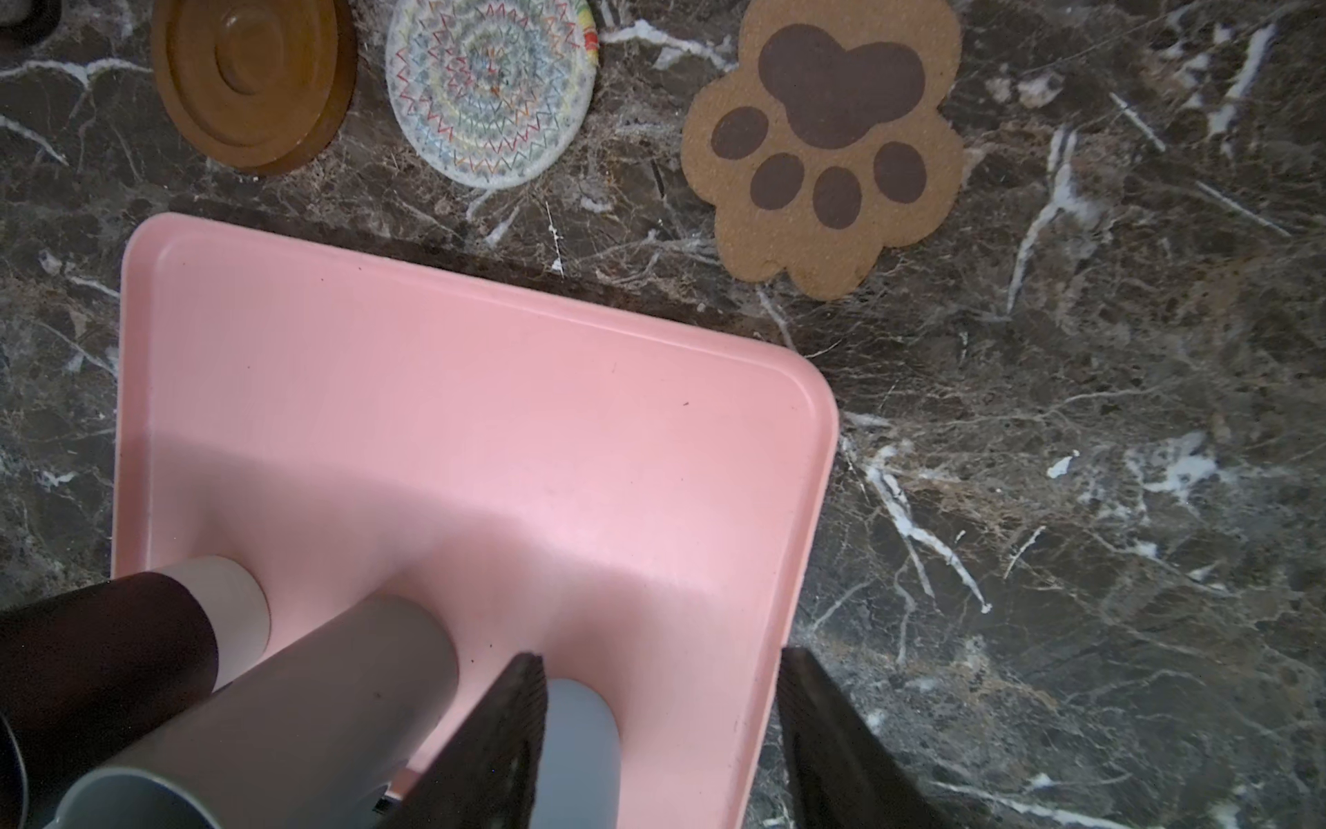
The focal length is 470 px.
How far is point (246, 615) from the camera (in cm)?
26.1
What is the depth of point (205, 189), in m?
0.254
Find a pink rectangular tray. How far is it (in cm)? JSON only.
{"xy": [550, 464], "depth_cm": 23.6}
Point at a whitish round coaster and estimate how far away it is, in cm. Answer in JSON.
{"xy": [490, 67], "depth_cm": 21.7}
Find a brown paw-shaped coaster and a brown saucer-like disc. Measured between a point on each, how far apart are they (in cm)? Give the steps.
Brown paw-shaped coaster: pixel (822, 150), depth ≈ 19.9 cm
Brown saucer-like disc: pixel (251, 61), depth ≈ 23.5 cm
Difference in the image plane ≈ 28.4 cm
Depth difference = 23.5 − 19.9 = 3.6 cm
Distance = √(difference in the image plane² + depth difference²) = √(28.4² + 3.6²) = 28.6 cm
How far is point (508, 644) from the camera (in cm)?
25.1
